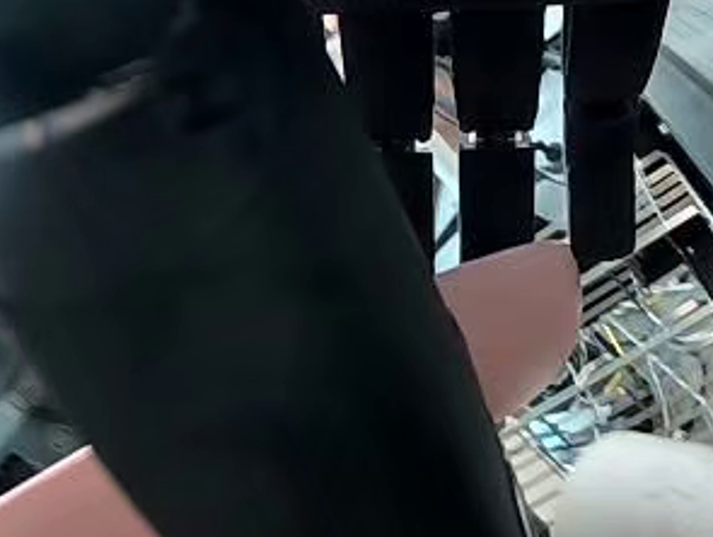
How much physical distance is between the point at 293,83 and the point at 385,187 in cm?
1.3

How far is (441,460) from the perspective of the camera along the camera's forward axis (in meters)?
0.063

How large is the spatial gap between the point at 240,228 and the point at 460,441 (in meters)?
0.028

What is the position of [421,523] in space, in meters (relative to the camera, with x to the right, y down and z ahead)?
(0.006, 0.022, 0.064)

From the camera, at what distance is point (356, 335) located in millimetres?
56

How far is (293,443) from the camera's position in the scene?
0.186 ft

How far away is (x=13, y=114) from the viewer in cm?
5.0

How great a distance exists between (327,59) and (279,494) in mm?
33

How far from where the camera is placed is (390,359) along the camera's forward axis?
0.058m

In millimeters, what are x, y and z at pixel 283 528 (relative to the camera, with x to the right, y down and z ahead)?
(-5, 20, 60)

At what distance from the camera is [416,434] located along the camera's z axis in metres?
0.061

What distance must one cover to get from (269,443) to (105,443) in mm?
12

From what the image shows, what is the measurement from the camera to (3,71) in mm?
51

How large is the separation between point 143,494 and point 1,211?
0.024m

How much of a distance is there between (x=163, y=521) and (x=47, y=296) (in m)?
0.021

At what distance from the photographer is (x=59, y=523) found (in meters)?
0.111

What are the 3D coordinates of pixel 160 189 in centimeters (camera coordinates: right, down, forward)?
(-1.2, -0.5, 4.8)

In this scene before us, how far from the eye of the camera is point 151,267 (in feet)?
0.165
